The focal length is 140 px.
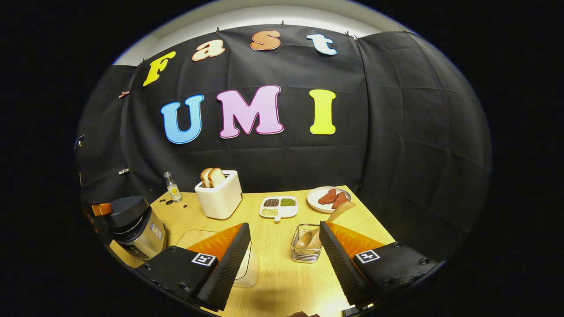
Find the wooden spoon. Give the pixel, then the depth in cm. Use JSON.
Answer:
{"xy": [335, 215], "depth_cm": 28.1}

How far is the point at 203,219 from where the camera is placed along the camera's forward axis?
19.26 inches

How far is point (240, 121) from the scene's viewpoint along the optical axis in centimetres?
70.5

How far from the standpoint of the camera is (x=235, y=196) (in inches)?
23.31

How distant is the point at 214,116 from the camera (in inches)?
26.58

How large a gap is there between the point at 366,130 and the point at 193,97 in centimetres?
112.8

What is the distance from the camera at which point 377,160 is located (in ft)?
2.622

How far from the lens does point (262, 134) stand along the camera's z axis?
740 mm

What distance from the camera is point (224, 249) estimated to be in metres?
0.081

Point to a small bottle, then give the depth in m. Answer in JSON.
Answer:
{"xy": [172, 189], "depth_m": 0.571}

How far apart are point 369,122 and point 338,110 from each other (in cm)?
27.4

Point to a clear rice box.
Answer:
[247,271]

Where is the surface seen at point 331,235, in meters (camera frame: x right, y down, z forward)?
(0.043, 0.074, 0.104)

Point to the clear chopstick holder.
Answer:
[304,251]

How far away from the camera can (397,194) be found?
2.120ft

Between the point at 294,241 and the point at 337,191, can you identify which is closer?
the point at 294,241

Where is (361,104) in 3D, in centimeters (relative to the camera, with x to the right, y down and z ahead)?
(53.8, -44.6, 77.9)

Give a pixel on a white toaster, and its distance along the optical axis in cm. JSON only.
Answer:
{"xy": [219, 198], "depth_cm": 47.1}

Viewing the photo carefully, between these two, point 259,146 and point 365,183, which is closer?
point 259,146

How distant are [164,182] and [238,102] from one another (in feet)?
2.577

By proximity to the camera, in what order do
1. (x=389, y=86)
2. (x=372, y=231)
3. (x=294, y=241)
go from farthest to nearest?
1. (x=389, y=86)
2. (x=372, y=231)
3. (x=294, y=241)

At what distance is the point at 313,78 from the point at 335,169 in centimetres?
65.8
